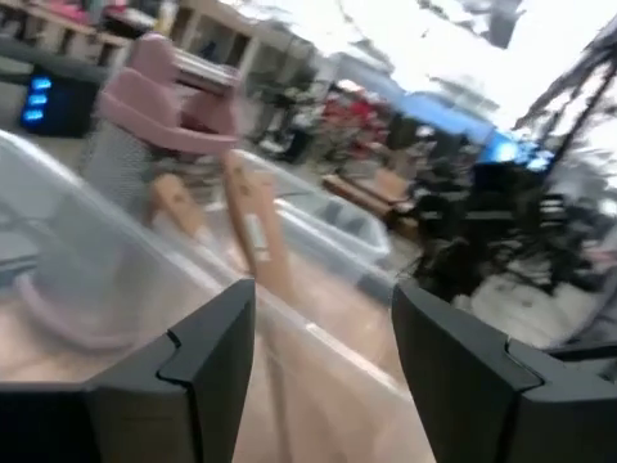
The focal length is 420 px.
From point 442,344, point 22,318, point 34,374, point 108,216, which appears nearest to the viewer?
point 442,344

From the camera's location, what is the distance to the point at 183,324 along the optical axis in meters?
0.079

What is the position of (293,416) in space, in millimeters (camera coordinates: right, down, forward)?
(-10, 128, 287)

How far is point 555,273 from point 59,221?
6.035 ft

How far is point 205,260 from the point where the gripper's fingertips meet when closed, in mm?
189

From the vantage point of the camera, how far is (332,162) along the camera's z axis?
199.16 inches

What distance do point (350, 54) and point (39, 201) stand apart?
510.9 cm

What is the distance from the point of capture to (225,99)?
15.36 inches

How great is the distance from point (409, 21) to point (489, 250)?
4799mm

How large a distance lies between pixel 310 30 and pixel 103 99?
5155mm

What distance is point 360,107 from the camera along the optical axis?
492.7 centimetres

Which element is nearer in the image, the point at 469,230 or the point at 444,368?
the point at 444,368

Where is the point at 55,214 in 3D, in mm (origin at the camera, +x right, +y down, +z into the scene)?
(-191, -13, 304)

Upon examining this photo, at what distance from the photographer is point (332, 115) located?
5007mm

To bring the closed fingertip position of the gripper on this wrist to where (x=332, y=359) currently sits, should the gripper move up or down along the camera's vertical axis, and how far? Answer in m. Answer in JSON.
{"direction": "down", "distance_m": 0.057}

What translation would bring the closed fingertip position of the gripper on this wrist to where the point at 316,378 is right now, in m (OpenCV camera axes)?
(0.001, 0.074, 0.155)

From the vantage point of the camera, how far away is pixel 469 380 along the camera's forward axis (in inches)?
2.82

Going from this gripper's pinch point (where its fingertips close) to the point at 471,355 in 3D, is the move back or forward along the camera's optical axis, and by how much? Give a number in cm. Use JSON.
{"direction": "back", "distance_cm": 3.9}

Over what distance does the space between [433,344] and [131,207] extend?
288 millimetres

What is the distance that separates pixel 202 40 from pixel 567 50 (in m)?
3.909

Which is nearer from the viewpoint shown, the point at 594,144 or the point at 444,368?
the point at 444,368

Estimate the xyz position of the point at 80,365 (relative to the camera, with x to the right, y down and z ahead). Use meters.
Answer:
(-0.190, 0.112, 0.334)

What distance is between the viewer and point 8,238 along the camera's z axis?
1.134 feet

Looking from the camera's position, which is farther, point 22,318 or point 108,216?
point 22,318

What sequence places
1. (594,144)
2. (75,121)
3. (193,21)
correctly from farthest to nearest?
(193,21) > (594,144) > (75,121)

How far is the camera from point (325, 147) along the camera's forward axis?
5041 mm

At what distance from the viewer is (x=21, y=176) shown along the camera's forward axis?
0.304 meters
